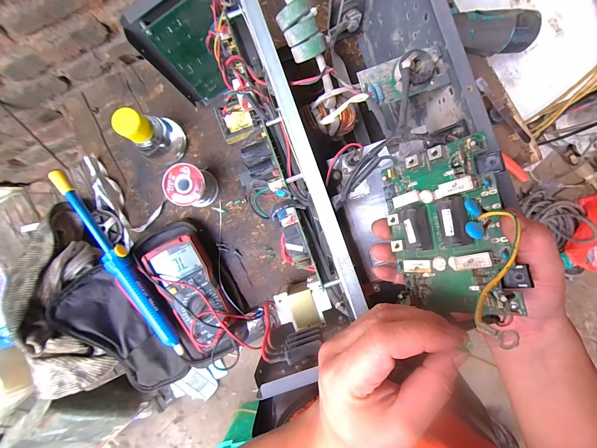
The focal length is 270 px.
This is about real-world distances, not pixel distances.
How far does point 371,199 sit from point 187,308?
32.7 centimetres

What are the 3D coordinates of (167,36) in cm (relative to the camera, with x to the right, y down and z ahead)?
(-14.8, -21.2, 30.6)

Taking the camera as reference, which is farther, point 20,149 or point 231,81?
point 20,149

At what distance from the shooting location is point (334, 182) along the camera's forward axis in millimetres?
305

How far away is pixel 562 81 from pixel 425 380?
510 mm

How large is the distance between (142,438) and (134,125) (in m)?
1.69

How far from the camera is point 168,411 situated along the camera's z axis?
1.34 metres

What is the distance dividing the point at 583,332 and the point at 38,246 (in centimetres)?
185.9

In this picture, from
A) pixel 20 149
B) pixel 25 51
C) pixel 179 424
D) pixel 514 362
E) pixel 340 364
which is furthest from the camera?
pixel 179 424

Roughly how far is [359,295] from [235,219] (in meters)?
0.28

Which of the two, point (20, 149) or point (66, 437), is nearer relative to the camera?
point (20, 149)

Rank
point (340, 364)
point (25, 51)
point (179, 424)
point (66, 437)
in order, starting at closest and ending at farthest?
point (340, 364)
point (25, 51)
point (66, 437)
point (179, 424)

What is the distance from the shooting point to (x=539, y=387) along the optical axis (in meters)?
0.22

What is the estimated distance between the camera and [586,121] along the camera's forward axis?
100.8 cm

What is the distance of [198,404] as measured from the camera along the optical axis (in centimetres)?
135.1

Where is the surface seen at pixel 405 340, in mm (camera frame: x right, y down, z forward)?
(60, 65, 151)

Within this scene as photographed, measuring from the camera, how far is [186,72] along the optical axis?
37.0cm

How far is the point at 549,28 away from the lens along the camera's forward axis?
0.40 metres

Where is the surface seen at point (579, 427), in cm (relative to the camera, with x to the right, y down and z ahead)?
(21.7, 15.7, 20.8)

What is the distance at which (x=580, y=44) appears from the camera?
0.38 meters

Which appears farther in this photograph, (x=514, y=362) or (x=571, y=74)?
(x=571, y=74)

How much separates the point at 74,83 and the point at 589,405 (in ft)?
3.10

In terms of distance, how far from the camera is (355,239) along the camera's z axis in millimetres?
313
